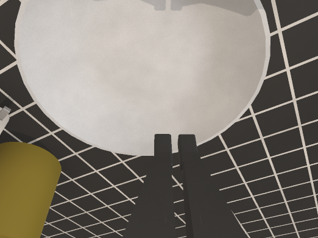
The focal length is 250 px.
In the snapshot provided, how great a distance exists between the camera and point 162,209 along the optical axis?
8.3 cm

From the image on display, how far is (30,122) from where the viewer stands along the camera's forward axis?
0.838 ft

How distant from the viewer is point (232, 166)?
31.5 cm

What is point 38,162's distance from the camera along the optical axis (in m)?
0.271

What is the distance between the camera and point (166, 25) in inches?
7.35

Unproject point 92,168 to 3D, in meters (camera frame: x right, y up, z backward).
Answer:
(-0.084, -0.062, -0.312)

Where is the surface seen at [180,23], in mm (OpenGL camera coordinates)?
(16, 72, -186)

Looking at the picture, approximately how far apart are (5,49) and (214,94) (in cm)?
18.0

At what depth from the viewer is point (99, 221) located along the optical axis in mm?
410

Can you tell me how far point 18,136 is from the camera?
270 millimetres

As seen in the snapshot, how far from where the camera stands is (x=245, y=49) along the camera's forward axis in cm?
18.3

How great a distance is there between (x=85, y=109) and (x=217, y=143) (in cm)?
15.0

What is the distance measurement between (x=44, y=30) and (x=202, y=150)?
0.204 m
